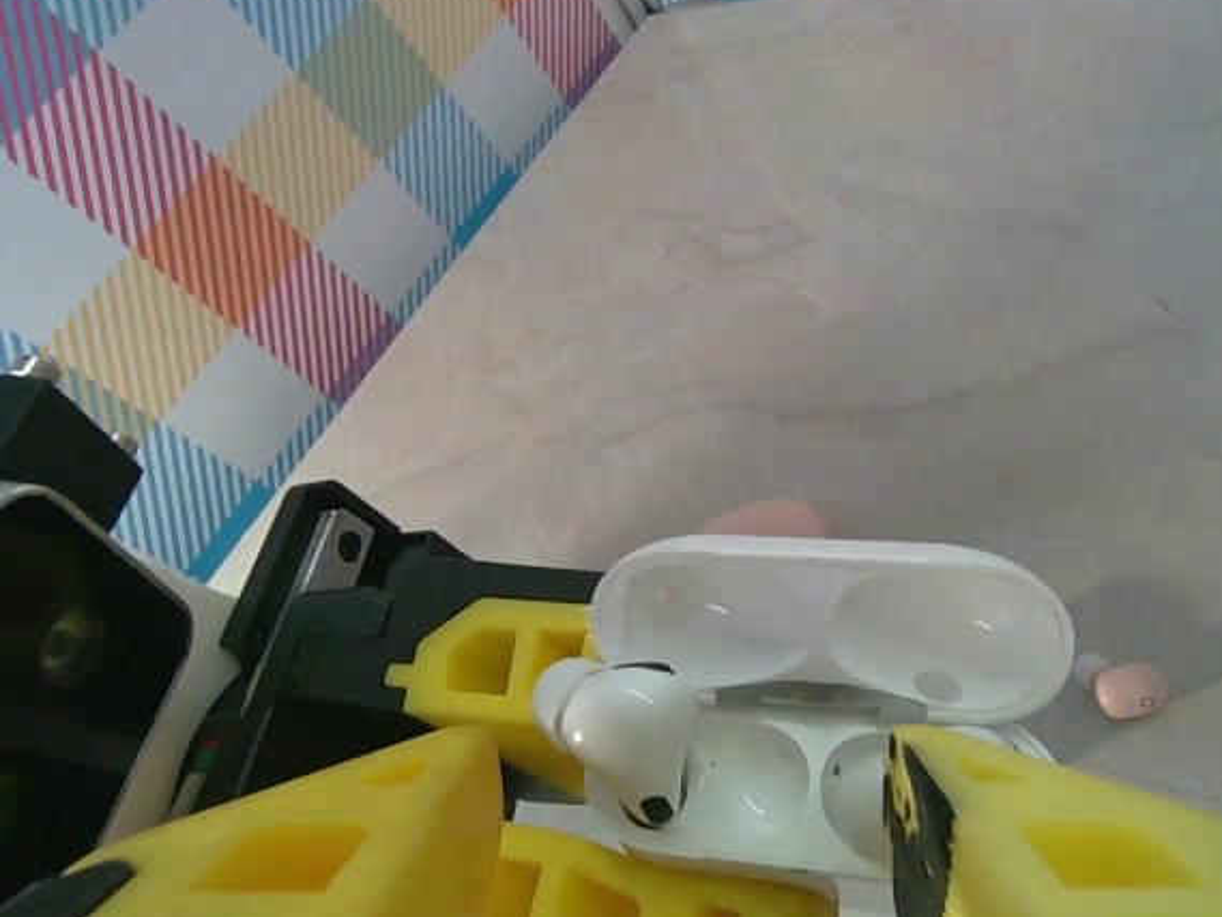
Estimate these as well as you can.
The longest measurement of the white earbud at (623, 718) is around 21mm.
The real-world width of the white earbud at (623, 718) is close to 15mm.
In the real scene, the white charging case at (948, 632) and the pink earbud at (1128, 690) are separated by 202mm, point to point.
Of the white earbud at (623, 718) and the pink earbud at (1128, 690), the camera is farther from the pink earbud.
